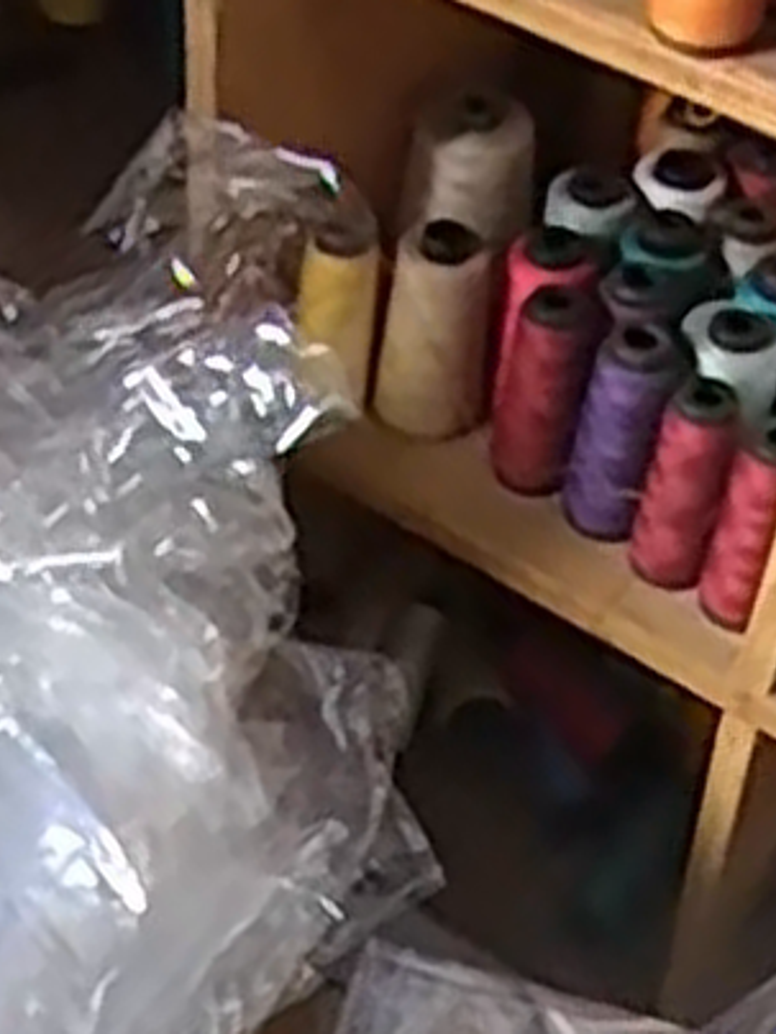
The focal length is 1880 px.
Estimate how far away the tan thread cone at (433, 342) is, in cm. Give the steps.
Opposite edges: (447, 219), (423, 439)
True size ≈ 11.7 cm
Size in the image = sqrt((447 - 423)^2 + (439 - 219)^2) = 221 px
Distance = focal length * true size / size in the image = 1880 * 11.7 / 221 = 99.5 cm
